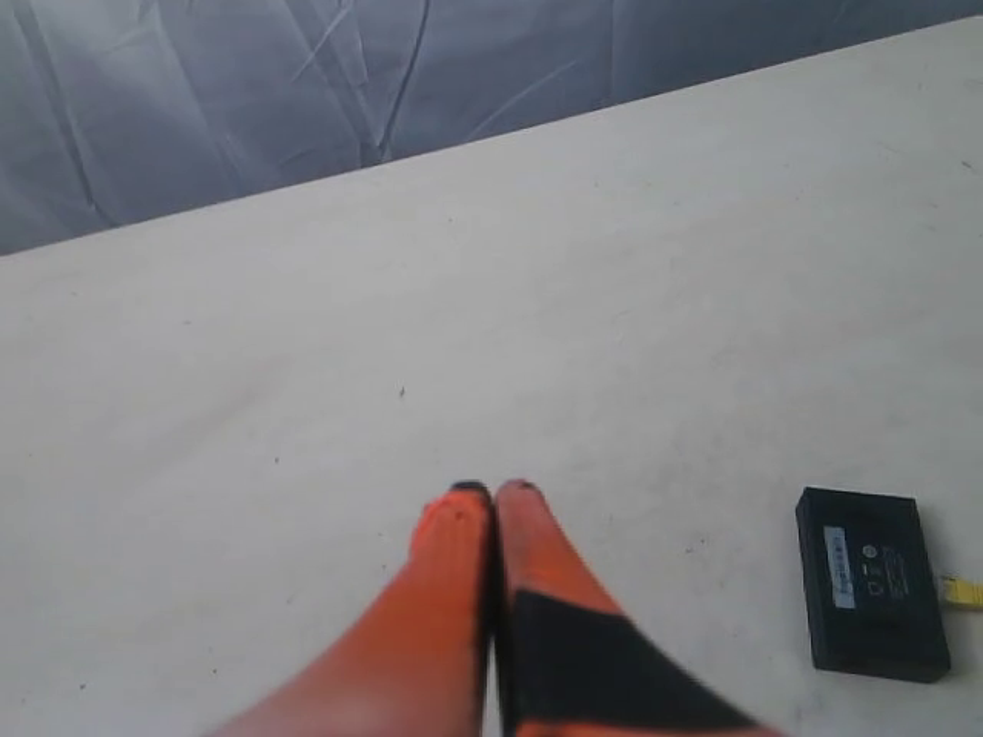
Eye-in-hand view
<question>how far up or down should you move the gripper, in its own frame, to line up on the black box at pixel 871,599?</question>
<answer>Move 166 mm down.</answer>
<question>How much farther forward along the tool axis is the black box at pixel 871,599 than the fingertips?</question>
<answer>The black box at pixel 871,599 is 185 mm ahead.</answer>
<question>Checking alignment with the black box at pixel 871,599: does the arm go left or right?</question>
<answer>Confirmed: right.</answer>
